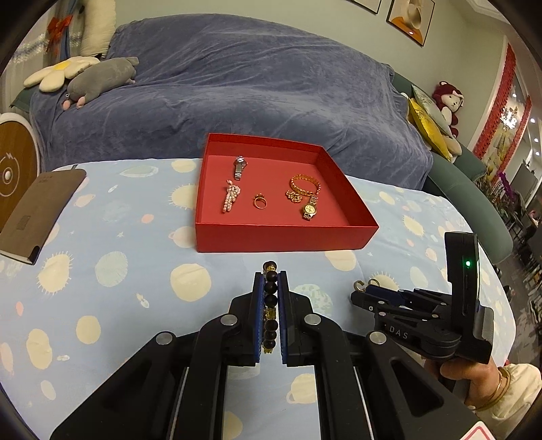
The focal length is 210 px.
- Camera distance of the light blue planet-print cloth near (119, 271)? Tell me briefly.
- Roughly 19.1 centimetres.
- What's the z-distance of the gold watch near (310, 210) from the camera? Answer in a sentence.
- The gold watch near (310, 210) sits about 32.2 centimetres away.
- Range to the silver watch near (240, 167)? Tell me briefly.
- 36.1 centimetres.
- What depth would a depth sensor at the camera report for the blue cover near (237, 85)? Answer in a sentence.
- It's about 87.5 centimetres away.
